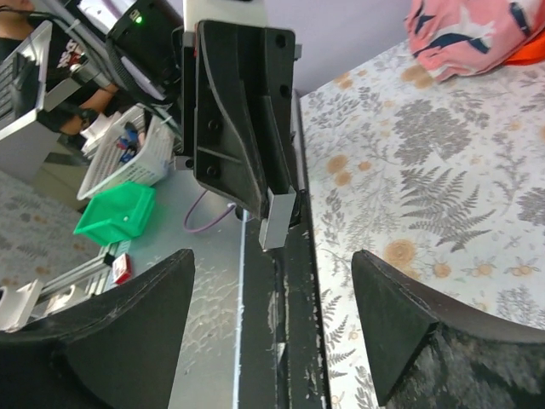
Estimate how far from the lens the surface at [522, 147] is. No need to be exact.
45 centimetres

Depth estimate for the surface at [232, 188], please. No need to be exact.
22 centimetres

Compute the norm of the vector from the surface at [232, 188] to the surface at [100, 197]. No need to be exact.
82 centimetres

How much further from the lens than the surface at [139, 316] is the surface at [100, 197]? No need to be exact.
85 centimetres

